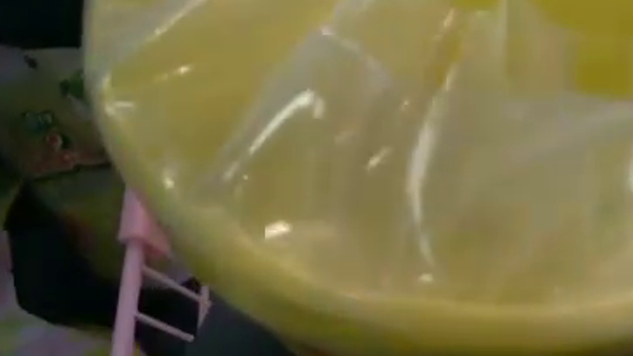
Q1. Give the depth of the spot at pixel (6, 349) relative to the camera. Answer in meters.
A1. It's roughly 0.352 m from the lens.

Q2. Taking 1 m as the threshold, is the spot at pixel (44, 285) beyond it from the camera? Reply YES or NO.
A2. NO

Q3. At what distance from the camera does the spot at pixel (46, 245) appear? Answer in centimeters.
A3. Roughly 52.2 cm from the viewpoint.

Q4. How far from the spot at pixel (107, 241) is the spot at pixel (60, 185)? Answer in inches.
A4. About 2.2 in.

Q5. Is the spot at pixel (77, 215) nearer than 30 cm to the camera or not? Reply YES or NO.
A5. NO

